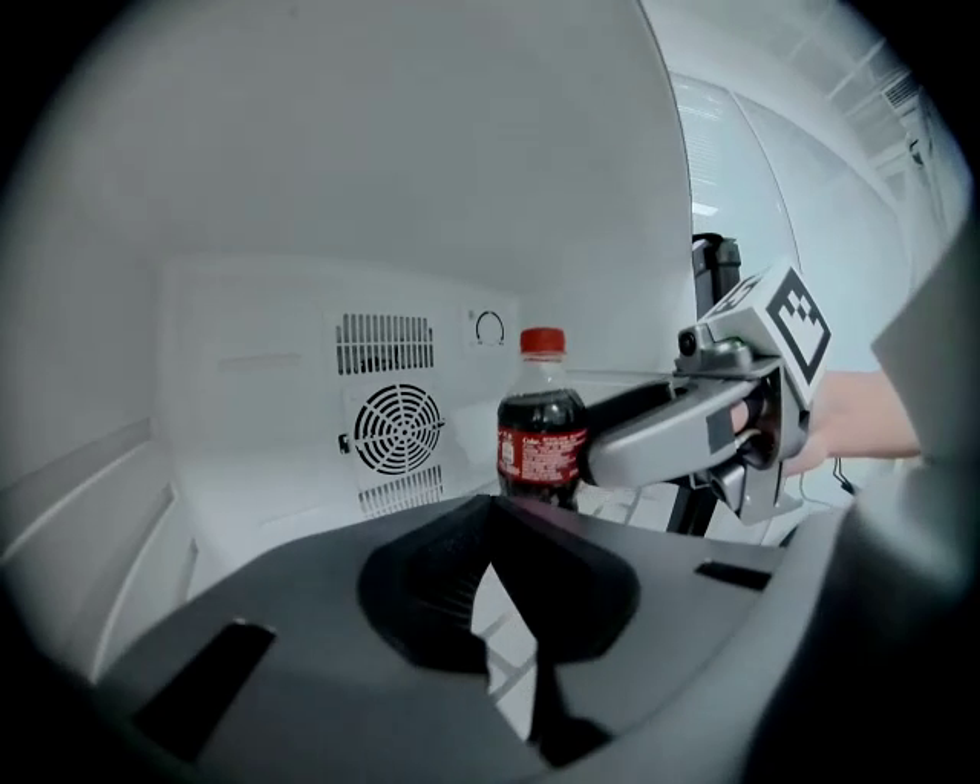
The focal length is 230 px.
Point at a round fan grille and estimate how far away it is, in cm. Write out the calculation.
Position in the image: (400, 423)
Edge pixels: (364, 462), (430, 396)
Span in the image = √((430 - 364)² + (462 - 396)²) = 93 px
Actual span ≈ 8.5 cm
Depth = focal length · actual span / span in the image = 230 · 8.5 / 93 = 21.0 cm
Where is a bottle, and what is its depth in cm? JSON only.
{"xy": [542, 431], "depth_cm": 10.2}
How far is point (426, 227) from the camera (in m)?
0.153
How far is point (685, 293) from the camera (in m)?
0.171
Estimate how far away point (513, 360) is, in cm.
30.4
